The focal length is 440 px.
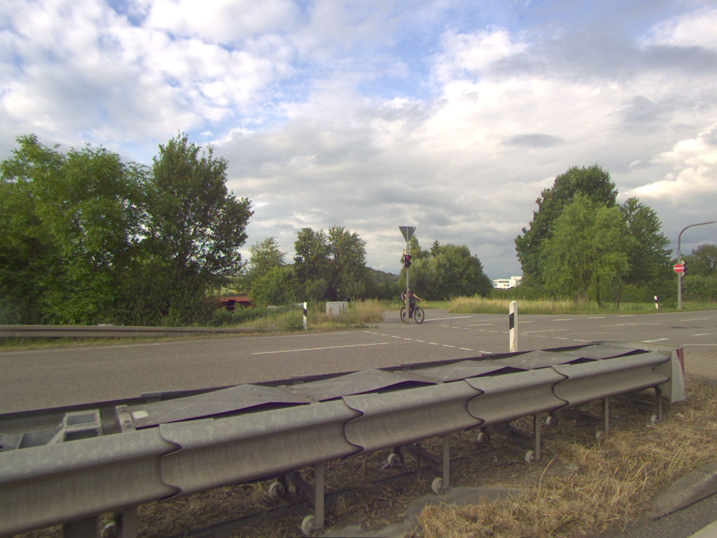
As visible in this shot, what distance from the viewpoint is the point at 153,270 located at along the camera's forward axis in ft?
56.0

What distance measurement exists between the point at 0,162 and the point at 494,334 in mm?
17175

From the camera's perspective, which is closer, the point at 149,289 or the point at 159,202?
the point at 159,202

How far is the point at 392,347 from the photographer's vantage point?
10.4 meters

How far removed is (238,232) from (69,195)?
238 inches

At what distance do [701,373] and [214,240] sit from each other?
15818mm

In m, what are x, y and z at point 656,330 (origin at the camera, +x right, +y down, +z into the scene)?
(9.27, 1.85, 14.26)

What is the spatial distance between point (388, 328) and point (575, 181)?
31641mm

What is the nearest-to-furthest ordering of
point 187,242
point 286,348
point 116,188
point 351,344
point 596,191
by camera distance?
point 286,348 < point 351,344 < point 116,188 < point 187,242 < point 596,191

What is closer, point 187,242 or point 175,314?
point 175,314

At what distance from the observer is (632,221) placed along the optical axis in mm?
37334

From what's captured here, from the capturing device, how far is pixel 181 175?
16919 mm

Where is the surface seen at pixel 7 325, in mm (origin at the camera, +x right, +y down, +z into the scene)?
(-9366, 1452, 11306)

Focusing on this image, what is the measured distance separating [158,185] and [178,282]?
13.3 feet

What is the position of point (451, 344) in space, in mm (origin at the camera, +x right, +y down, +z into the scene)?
(2246, 1787, 10907)

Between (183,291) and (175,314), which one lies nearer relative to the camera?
(175,314)

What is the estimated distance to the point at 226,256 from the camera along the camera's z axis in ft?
58.4

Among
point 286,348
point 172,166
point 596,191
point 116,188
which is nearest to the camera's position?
point 286,348

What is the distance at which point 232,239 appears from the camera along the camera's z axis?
17.8 meters

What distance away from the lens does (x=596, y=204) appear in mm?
34709

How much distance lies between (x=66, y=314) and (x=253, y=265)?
5817 centimetres

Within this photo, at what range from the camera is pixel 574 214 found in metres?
34.4

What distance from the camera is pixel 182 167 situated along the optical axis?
15732 mm
